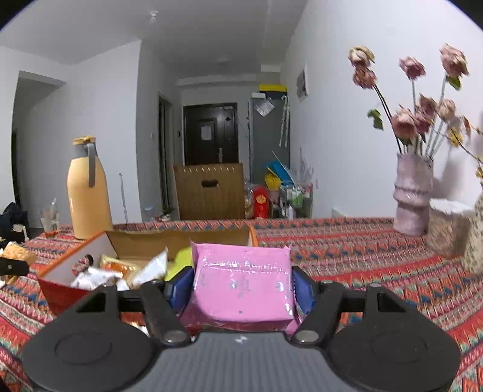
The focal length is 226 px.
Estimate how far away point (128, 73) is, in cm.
222.8
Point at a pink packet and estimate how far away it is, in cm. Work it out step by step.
Location: (241, 287)
Opposite edges: (193, 282), (292, 286)
Span in the image = sqrt((292 - 193)^2 + (286 - 282)^2) = 99 px
Real span: about 5.5 cm
Distance = focal length * real span / span in the image = 226 * 5.5 / 99 = 12.6 cm
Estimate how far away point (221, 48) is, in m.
2.766
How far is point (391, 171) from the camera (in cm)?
81.0
